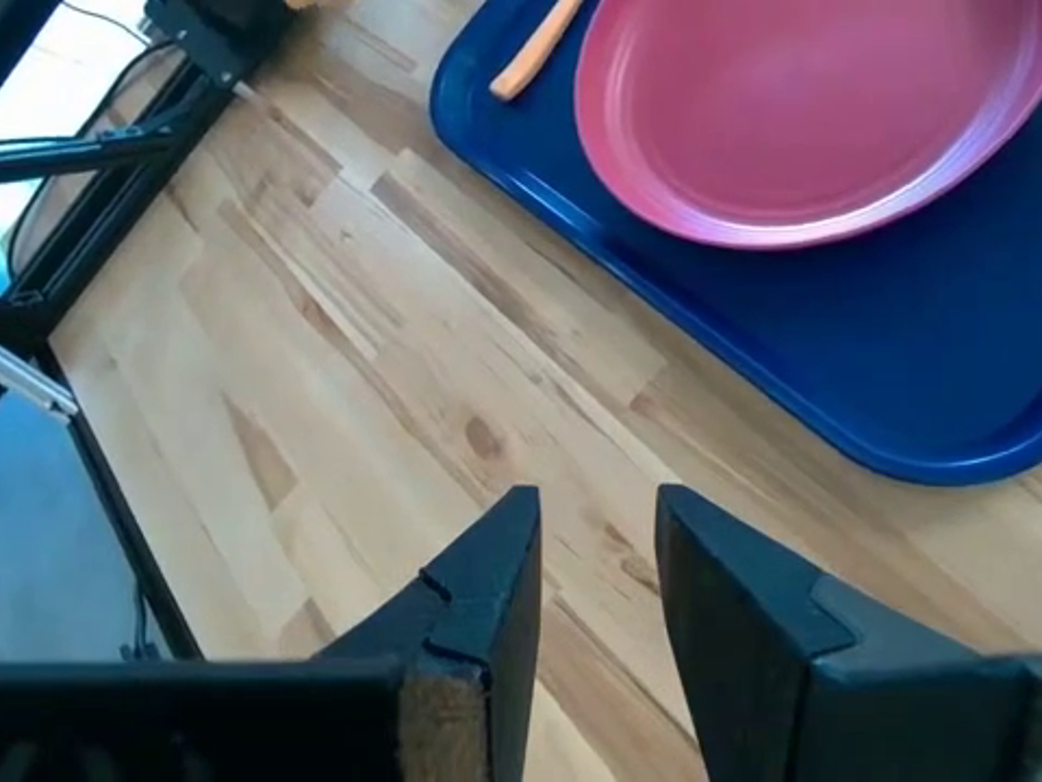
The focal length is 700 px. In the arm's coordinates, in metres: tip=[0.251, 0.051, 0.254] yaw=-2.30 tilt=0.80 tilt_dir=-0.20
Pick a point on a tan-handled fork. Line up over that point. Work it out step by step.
Tan-handled fork: pixel (513, 79)
Spot straight below the gripper: (823, 584)
Offset right in the image ≈ -0.161 m
Offset up in the image ≈ 0.340 m
Image right, in the arm's axes = (cos(yaw), sin(yaw)) = (cos(-2.30), sin(-2.30)) = (-0.666, -0.746)
Image up, in the arm's axes = (-sin(yaw), cos(yaw)) = (0.746, -0.666)
Move = offset right × image right + offset up × image up = -0.161 × (-0.666, -0.746) + 0.340 × (0.746, -0.666) = (0.361, -0.106) m
New position = tip + move = (0.251, 0.051) + (0.361, -0.106) = (0.612, -0.055) m
Length of the move = √(0.361² + (-0.106)²) = 0.376 m
Lined up before the move (within 0.02 m)? 0.376 ≥ 0.02, so no
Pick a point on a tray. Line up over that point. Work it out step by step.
Tray: pixel (947, 335)
Spot straight below the gripper: (823, 584)
Offset right in the image ≈ 0.070 m
Offset up in the image ≈ 0.116 m
Image right, in the arm's axes = (cos(yaw), sin(yaw)) = (cos(-2.30), sin(-2.30)) = (-0.666, -0.746)
Image up, in the arm's axes = (-sin(yaw), cos(yaw)) = (0.746, -0.666)
Move = offset right × image right + offset up × image up = 0.070 × (-0.666, -0.746) + 0.116 × (0.746, -0.666) = (0.040, -0.129) m
New position = tip + move = (0.251, 0.051) + (0.040, -0.129) = (0.291, -0.078) m
Length of the move = √(0.040² + (-0.129)²) = 0.135 m
Lined up before the move (within 0.02 m)? 0.135 ≥ 0.02, so no
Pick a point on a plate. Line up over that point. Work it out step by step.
Plate: pixel (789, 118)
Spot straight below the gripper: (823, 584)
Offset right in the image ≈ 0.012 m (measured in the arm's xy plane; from this camera angle, the point appears left of the landing spot)
Offset up in the image ≈ 0.254 m
Image right, in the arm's axes = (cos(yaw), sin(yaw)) = (cos(-2.30), sin(-2.30)) = (-0.666, -0.746)
Image up, in the arm's axes = (-sin(yaw), cos(yaw)) = (0.746, -0.666)
Move = offset right × image right + offset up × image up = 0.012 × (-0.666, -0.746) + 0.254 × (0.746, -0.666) = (0.181, -0.178) m
New position = tip + move = (0.251, 0.051) + (0.181, -0.178) = (0.432, -0.127) m
Length of the move = √(0.181² + (-0.178)²) = 0.254 m
Lined up before the move (within 0.02 m)? 0.254 ≥ 0.02, so no
